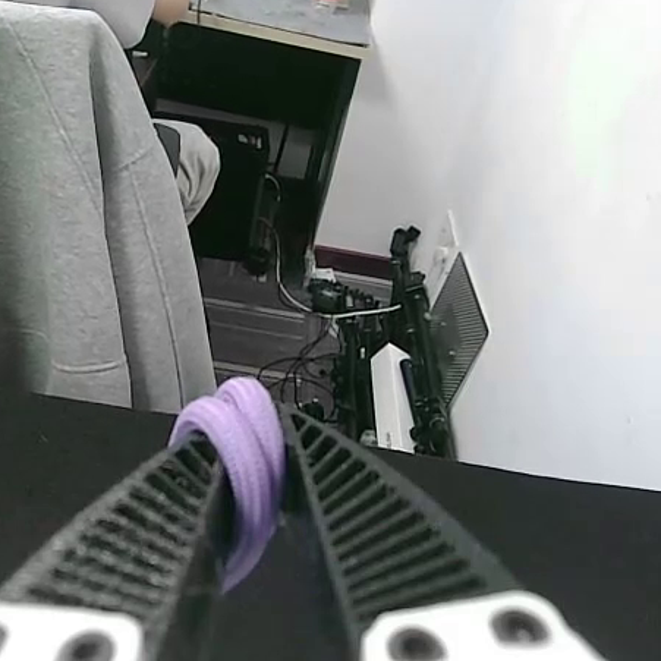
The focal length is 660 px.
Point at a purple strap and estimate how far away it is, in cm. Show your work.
Pixel: (239, 462)
Edge pixels: (211, 396), (266, 543)
Size in pixels = √((266 − 211)² + (543 − 396)²) = 157 px
Actual size ≈ 2.9 cm
Depth = focal length × actual size ÷ size in pixels = 660 × 2.9 ÷ 157 = 12.2 cm
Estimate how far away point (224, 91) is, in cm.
173.6
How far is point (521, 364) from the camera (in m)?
1.12
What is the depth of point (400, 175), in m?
1.84
